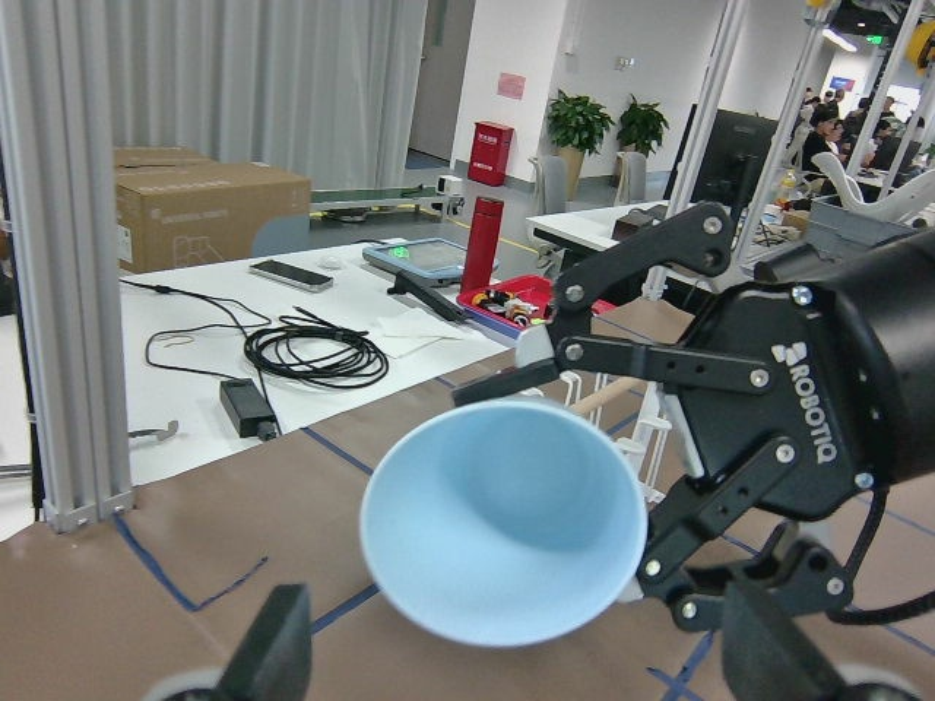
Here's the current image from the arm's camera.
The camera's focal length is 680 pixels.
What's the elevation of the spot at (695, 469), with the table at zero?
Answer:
0.31 meters.
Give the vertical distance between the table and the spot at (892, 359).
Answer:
0.37 meters.
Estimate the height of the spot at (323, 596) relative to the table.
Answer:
0.00 meters.
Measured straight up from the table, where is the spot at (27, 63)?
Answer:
0.38 meters.
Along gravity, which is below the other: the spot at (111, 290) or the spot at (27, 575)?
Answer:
The spot at (27, 575).
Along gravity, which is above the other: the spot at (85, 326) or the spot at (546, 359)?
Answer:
The spot at (546, 359).
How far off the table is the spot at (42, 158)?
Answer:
0.32 meters.
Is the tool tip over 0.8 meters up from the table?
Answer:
No.
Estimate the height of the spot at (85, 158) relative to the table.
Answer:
0.32 meters.
